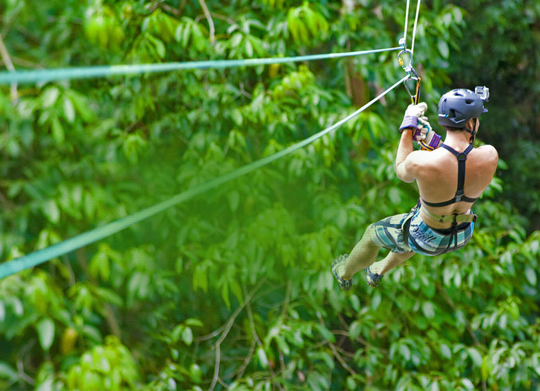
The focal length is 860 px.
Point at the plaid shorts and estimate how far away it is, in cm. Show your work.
Pixel: (419, 234)
Edges: (375, 231), (470, 239)
Span in the image = sqrt((470 - 375)^2 + (239 - 231)^2) = 95 px
Physical span ≈ 54.1 cm
Distance = focal length * physical span / span in the image = 860 * 54.1 / 95 = 489.7 cm
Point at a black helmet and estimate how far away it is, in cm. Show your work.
Pixel: (459, 108)
Edges: (438, 116), (488, 97)
Span in the image = sqrt((488 - 438)^2 + (116 - 97)^2) = 53 px
Physical span ≈ 27.8 cm
Distance = focal length * physical span / span in the image = 860 * 27.8 / 53 = 451.1 cm
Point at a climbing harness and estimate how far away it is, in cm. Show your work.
Pixel: (456, 197)
Edges: (446, 249), (467, 146)
Span in the image = sqrt((467 - 446)^2 + (249 - 146)^2) = 105 px
Physical span ≈ 57.2 cm
Distance = focal length * physical span / span in the image = 860 * 57.2 / 105 = 468.5 cm
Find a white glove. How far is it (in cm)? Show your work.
Pixel: (426, 135)
Edges: (418, 118), (432, 150)
Span in the image = sqrt((432 - 418)^2 + (150 - 118)^2) = 35 px
Physical span ≈ 19.1 cm
Distance = focal length * physical span / span in the image = 860 * 19.1 / 35 = 469.3 cm
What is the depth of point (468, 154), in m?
4.579
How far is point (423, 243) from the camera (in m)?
4.801
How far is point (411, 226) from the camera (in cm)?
486.4
